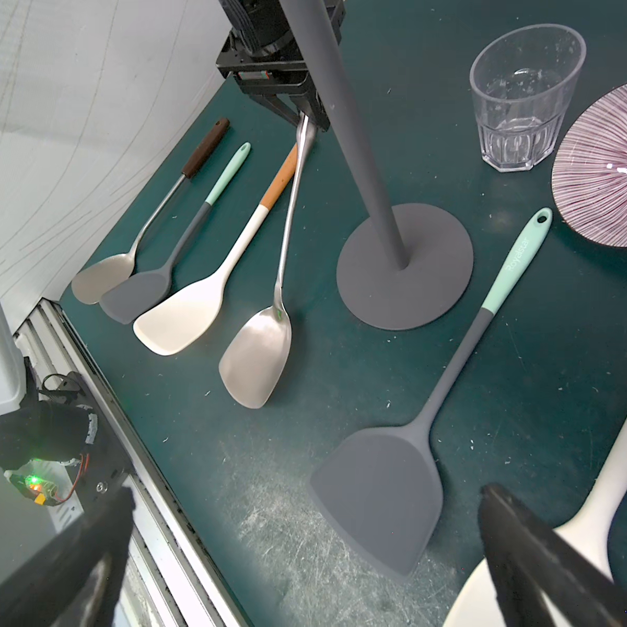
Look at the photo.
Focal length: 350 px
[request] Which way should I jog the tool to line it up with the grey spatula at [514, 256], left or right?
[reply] right
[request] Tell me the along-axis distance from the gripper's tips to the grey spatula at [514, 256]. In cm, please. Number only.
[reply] 24.5
